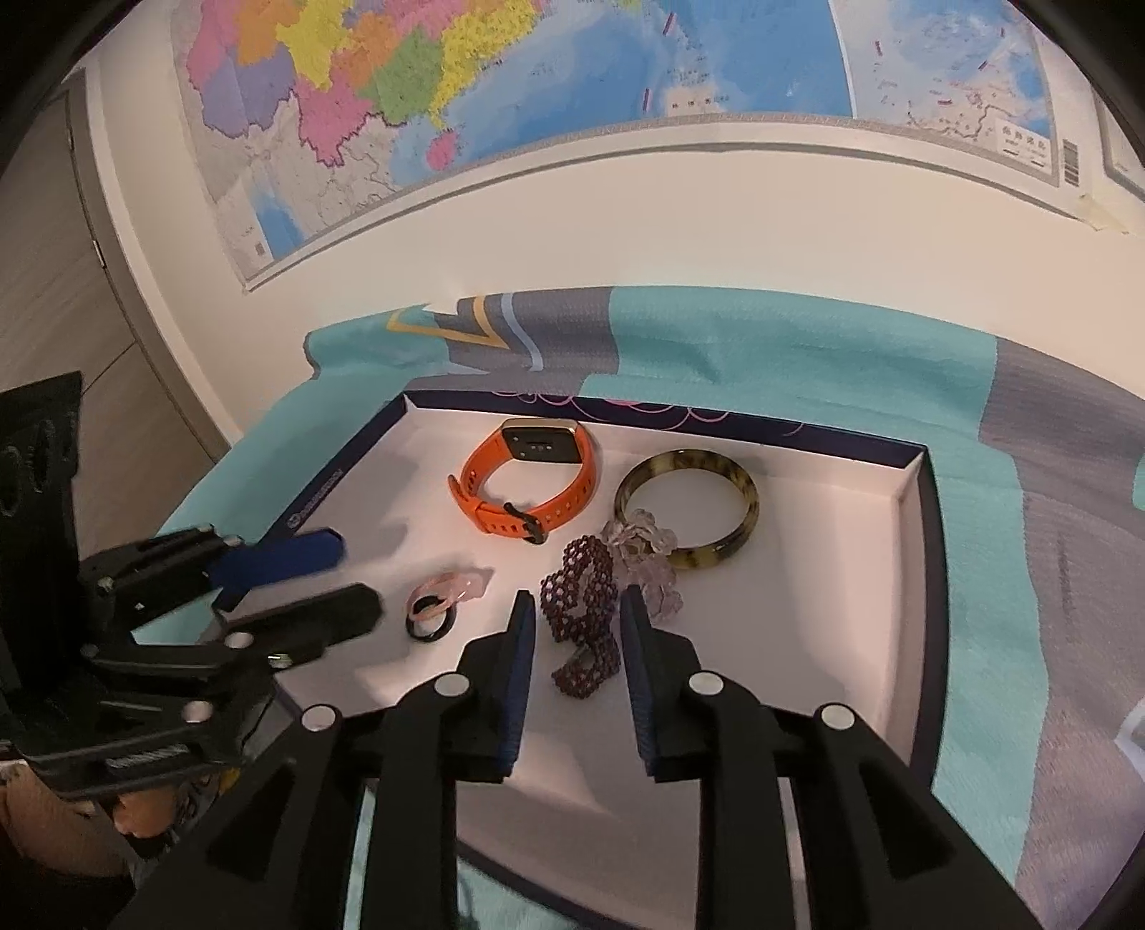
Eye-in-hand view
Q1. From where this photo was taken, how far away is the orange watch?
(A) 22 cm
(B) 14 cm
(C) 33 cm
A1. (A)

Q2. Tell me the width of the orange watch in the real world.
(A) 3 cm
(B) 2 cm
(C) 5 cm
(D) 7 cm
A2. (D)

